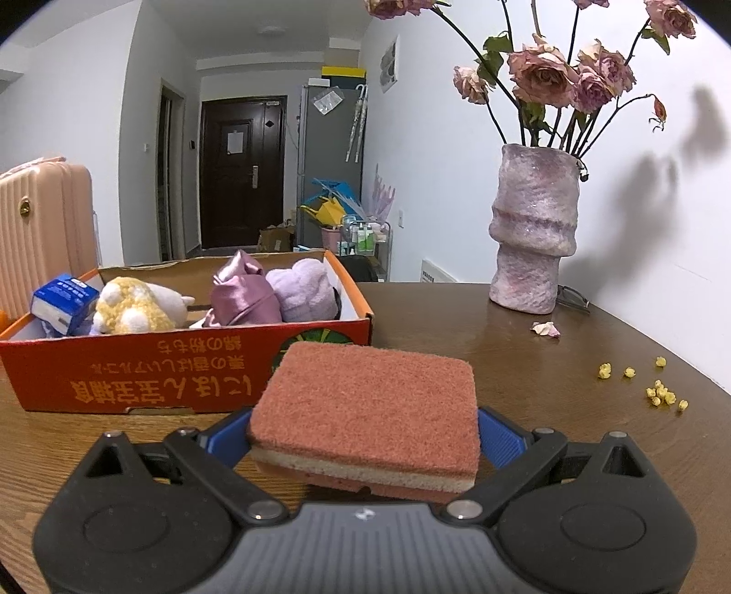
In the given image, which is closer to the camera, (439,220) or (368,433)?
(368,433)

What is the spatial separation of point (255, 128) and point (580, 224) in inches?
178.57

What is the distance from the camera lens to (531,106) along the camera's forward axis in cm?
32.5

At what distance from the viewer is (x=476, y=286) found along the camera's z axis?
0.56 m

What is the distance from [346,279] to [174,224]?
12.637 feet

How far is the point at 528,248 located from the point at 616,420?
0.867 ft

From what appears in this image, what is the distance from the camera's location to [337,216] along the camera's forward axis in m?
2.45

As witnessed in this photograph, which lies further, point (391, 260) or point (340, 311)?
point (391, 260)

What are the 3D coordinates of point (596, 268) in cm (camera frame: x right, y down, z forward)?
(43.9, -11.7, 53.4)

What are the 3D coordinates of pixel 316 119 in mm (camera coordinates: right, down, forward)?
(-423, -1784, 2463)

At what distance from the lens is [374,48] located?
6.769 ft

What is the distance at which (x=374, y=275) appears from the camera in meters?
1.15

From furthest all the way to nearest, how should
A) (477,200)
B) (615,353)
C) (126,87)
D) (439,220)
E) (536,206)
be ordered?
(126,87)
(439,220)
(477,200)
(536,206)
(615,353)

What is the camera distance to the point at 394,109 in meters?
1.75

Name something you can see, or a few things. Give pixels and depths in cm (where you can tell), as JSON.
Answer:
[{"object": "blue tissue pack", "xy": [64, 302]}, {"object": "pink satin pouch", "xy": [245, 297], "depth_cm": 24.5}, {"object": "reddish-brown sponge", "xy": [370, 411], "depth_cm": 12.5}, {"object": "yellow-white plush", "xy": [133, 306], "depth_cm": 24.7}, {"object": "orange cardboard box", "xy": [151, 370], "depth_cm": 20.0}, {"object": "lilac plush", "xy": [304, 293], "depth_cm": 29.4}]

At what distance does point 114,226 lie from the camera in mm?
2044

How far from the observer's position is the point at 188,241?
12.678 feet

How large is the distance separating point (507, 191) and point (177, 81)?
4067mm
